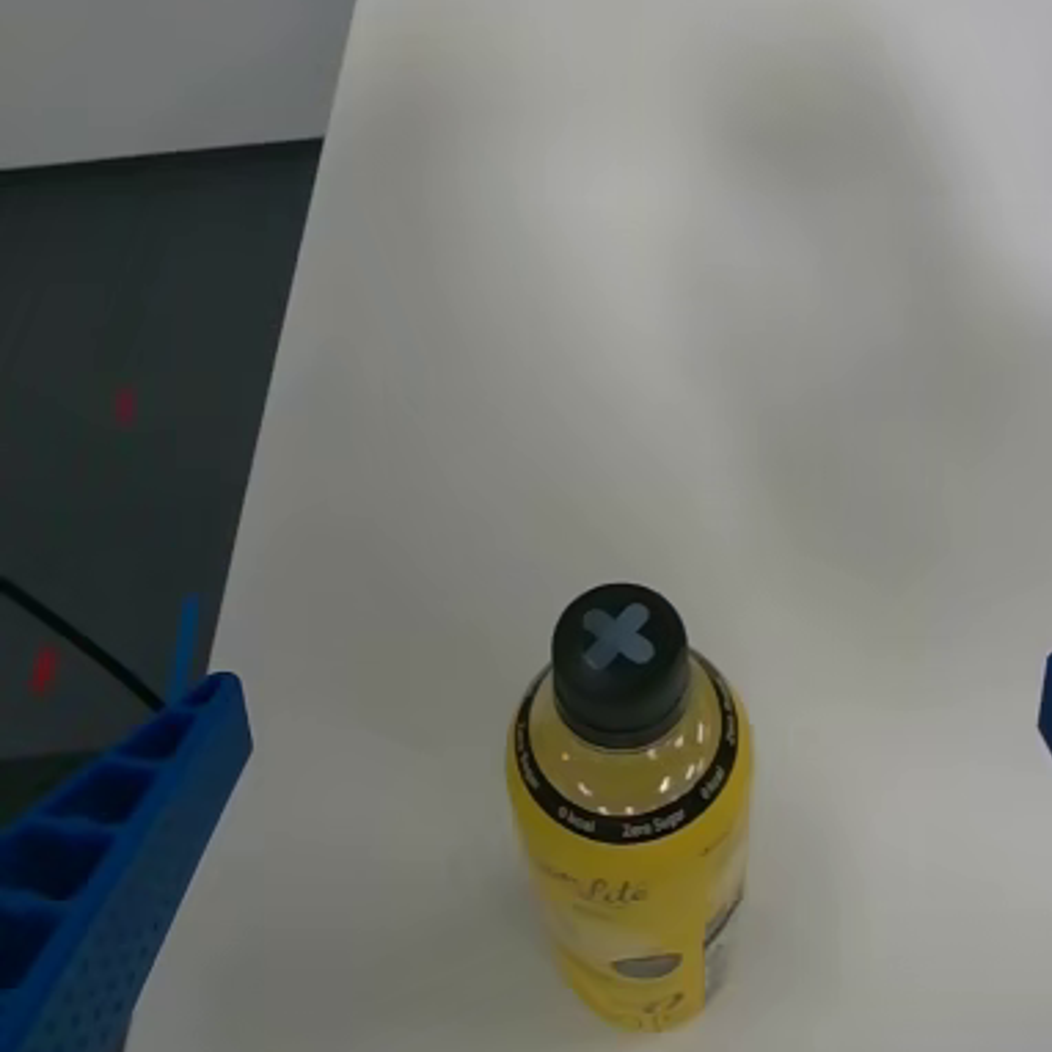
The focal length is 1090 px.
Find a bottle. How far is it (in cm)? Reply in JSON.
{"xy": [632, 777], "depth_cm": 24.6}
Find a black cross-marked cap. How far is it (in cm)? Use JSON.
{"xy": [618, 667], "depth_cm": 22.9}
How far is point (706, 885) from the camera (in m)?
0.27
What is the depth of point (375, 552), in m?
0.49
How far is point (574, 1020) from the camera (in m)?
0.36
